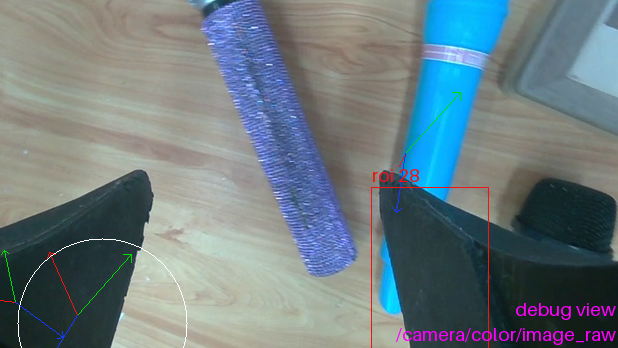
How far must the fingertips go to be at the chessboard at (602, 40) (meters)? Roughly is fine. 0.21 m
